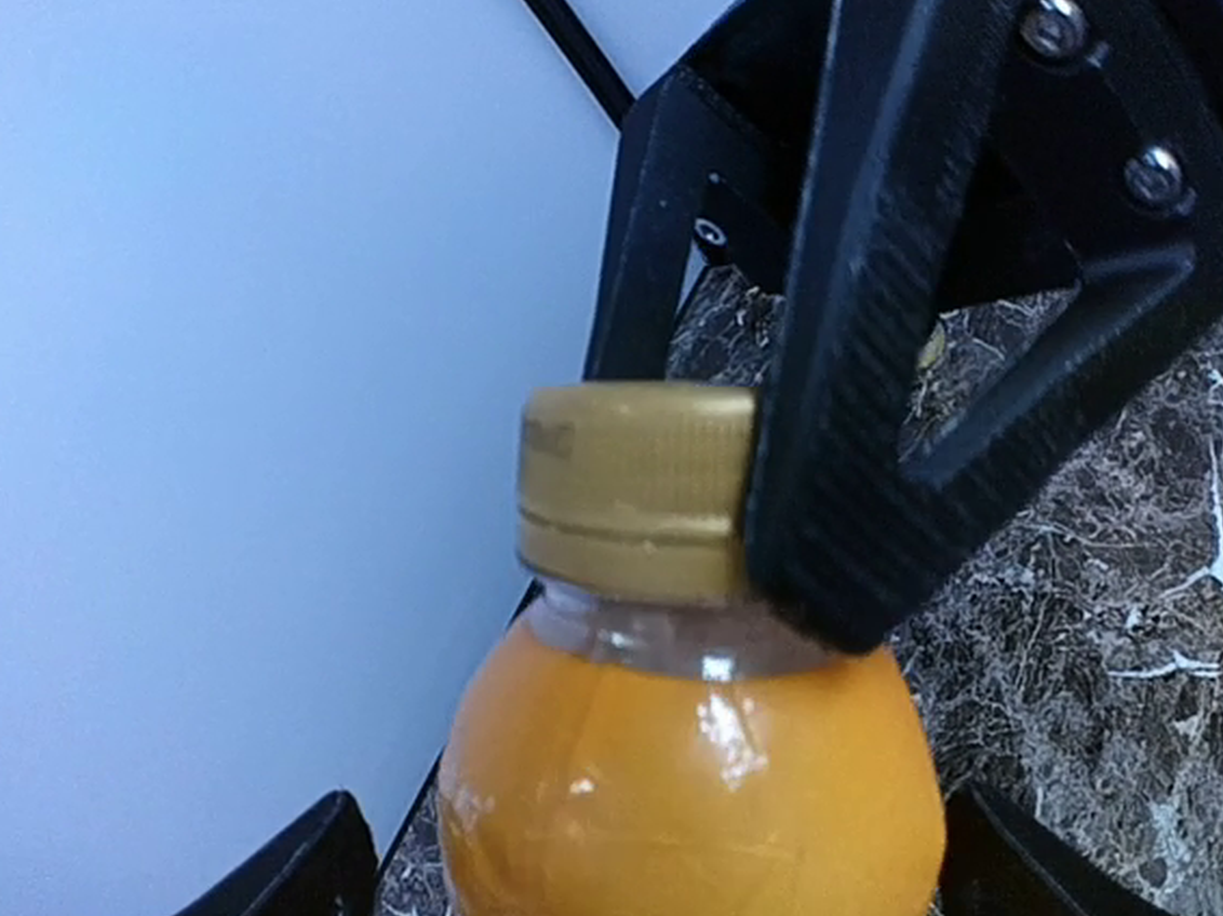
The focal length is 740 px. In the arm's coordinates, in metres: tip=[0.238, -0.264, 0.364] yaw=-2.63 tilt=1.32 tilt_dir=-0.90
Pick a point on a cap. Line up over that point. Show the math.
Cap: at (632, 469)
Where the gripper would land: (658, 833)
Offset right in the picture ≈ 0.028 m (as if seen from straight overhead; perspective puts the point's pixel left of the landing spot)
Offset up in the picture ≈ 0.012 m
Picture right, in the arm's axes = (cos(yaw), sin(yaw)) = (cos(-2.63), sin(-2.63)) = (-0.872, -0.490)
Picture up, in the arm's axes = (-sin(yaw), cos(yaw)) = (0.490, -0.872)
Move = offset right * picture right + offset up * picture up = 0.028 * (-0.872, -0.490) + 0.012 * (0.490, -0.872) = (-0.019, -0.024) m
Target = tip + move = (0.238, -0.264) + (-0.019, -0.024) = (0.219, -0.288) m
Length of the move = sqrt((-0.019)^2 + (-0.024)^2) = 0.031 m
Already lined up (within 0.02 m)? 0.031 >= 0.02, so no
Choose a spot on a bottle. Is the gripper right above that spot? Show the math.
Bottle: at (675, 778)
Where the gripper would land: (658, 833)
Offset right in the picture ≈ 0.022 m
Offset up in the picture ≈ -0.009 m (as if seen from straight overhead; perspective puts the point's pixel above the landing spot)
Picture right, in the arm's axes = (cos(yaw), sin(yaw)) = (cos(-2.63), sin(-2.63)) = (-0.872, -0.490)
Picture up, in the arm's axes = (-sin(yaw), cos(yaw)) = (0.490, -0.872)
Move = offset right * picture right + offset up * picture up = 0.022 * (-0.872, -0.490) + (-0.009) * (0.490, -0.872) = (-0.024, -0.003) m
Target = tip + move = (0.238, -0.264) + (-0.024, -0.003) = (0.214, -0.267) m
Length of the move = sqrt((-0.024)^2 + (-0.003)^2) = 0.024 m
Lined up (within 0.02 m)? 0.024 >= 0.02, so no
